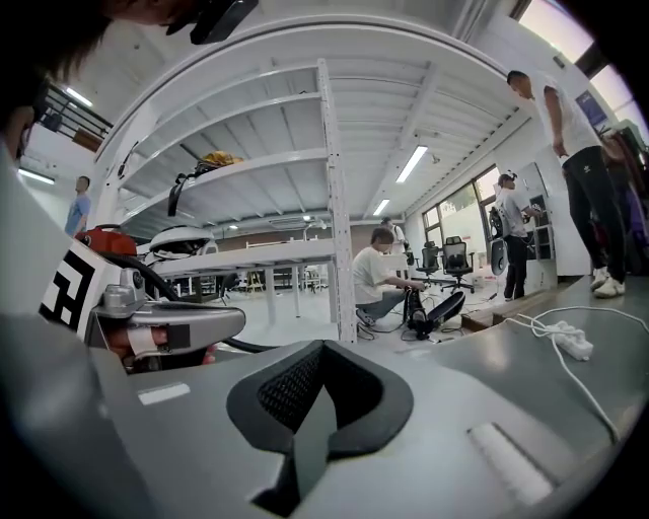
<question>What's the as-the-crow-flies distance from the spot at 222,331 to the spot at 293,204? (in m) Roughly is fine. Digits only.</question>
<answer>0.99</answer>
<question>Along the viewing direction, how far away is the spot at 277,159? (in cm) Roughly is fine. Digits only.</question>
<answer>51</answer>
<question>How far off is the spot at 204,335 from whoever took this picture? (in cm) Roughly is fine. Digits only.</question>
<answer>10</answer>
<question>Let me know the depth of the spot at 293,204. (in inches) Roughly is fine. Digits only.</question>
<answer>39</answer>
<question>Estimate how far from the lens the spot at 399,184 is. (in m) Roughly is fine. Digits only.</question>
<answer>3.81</answer>
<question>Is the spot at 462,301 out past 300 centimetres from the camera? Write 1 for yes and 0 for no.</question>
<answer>0</answer>
